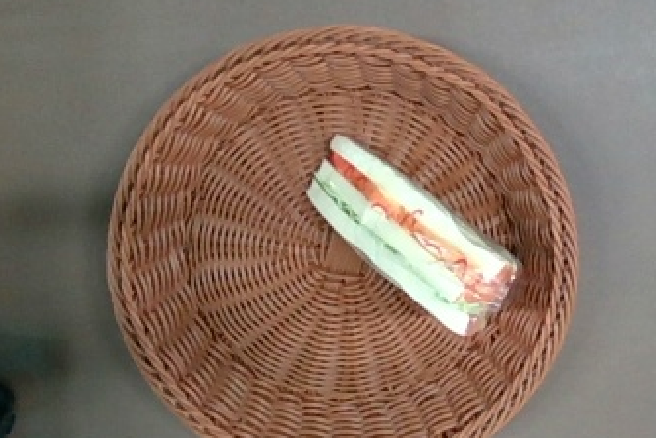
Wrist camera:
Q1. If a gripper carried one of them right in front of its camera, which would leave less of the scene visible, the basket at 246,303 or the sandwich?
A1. the basket

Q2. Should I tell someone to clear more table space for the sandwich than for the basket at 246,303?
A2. no

